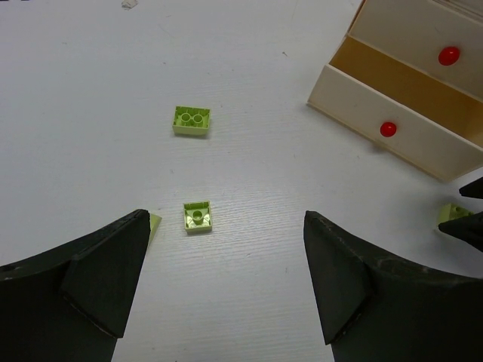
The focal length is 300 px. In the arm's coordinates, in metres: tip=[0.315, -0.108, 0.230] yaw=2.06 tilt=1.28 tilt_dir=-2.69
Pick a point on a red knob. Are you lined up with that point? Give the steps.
Red knob: pixel (450, 54)
Where the gripper would land if lowered vertically: (214, 268)
Offset right in the image ≈ 0.250 m
Offset up in the image ≈ 0.215 m
Image right, in the arm's axes = (cos(yaw), sin(yaw)) = (cos(2.06), sin(2.06)) = (-0.470, 0.883)
Image up, in the arm's axes = (-sin(yaw), cos(yaw)) = (-0.883, -0.470)
Move = offset right × image right + offset up × image up = 0.250 × (-0.470, 0.883) + 0.215 × (-0.883, -0.470) = (-0.307, 0.120) m
New position = tip + move = (0.315, -0.108) + (-0.307, 0.120) = (0.008, 0.012) m
Distance to move = √((-0.307)² + 0.120²) = 0.330 m
Lined up (within 0.02 m)? 0.330 ≥ 0.02, so no
